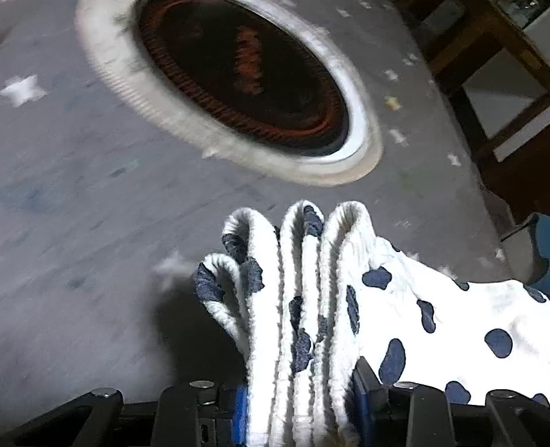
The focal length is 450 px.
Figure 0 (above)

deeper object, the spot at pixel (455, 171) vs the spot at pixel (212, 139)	The spot at pixel (455, 171).
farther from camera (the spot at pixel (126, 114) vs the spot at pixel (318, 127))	The spot at pixel (318, 127).
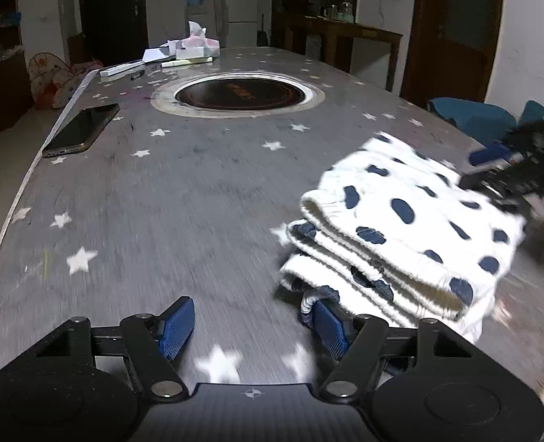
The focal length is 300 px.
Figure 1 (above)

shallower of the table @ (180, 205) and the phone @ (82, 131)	The table.
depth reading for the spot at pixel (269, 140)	0.348 m.
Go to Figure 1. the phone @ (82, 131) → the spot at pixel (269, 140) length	0.271 m.
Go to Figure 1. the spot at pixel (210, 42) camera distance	0.744 m.
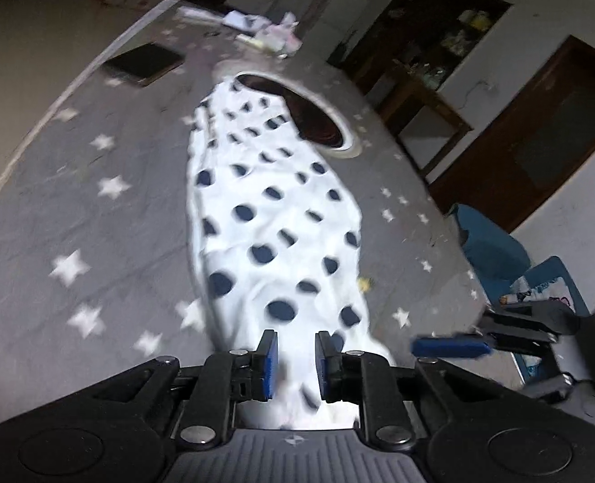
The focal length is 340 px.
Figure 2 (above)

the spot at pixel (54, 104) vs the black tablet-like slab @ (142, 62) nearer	The spot at pixel (54, 104).
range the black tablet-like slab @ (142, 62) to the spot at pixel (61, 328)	0.412 m.
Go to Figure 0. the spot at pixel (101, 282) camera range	0.205 m.
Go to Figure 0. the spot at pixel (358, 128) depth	0.443 m.
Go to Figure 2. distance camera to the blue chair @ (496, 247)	1.398 m.
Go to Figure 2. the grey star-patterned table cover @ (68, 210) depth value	0.216 m.
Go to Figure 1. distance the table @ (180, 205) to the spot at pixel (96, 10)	5.015 m.
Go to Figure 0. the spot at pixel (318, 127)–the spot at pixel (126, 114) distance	0.186 m.
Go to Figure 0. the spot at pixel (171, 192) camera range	0.261 m.
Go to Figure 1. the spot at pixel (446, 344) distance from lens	0.074 m.
